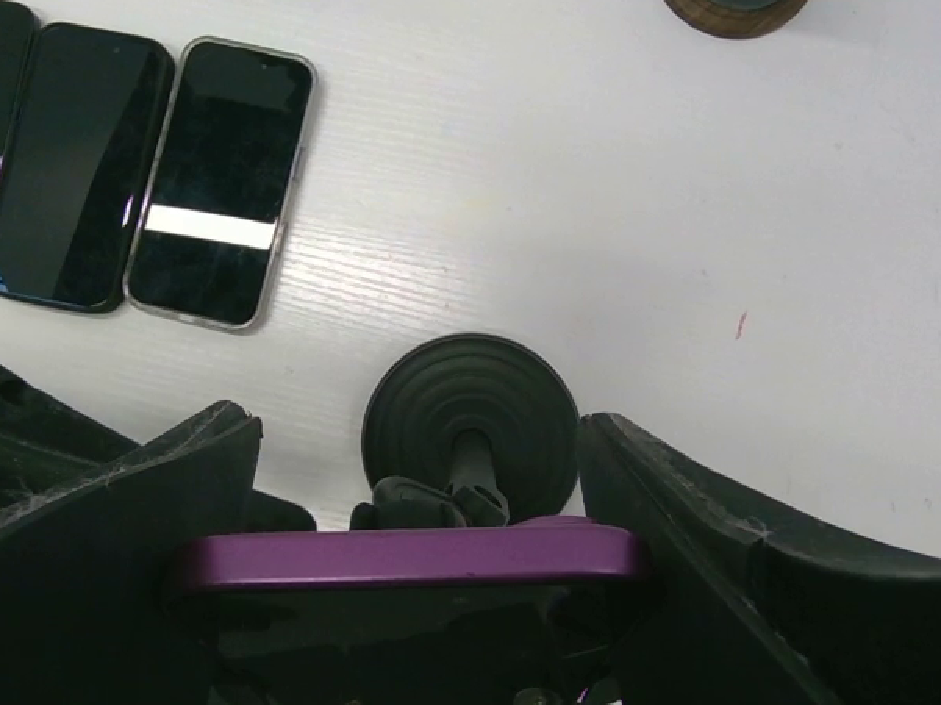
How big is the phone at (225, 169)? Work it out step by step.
Physical span ~ 15.1 cm
Opposite edges: (187, 319), (257, 47)
Span in pixels = sqrt((257 - 187)**2 + (319 - 47)**2) = 281 px
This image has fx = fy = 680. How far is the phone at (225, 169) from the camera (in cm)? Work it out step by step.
Depth = focal length * physical span / span in pixels = 680 * 15.1 / 281 = 36.5 cm
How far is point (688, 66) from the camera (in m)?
0.374
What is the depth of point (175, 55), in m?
0.370
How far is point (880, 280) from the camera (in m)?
0.367
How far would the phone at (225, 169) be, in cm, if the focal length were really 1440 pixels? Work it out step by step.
Depth = focal length * physical span / span in pixels = 1440 * 15.1 / 281 = 77.4 cm
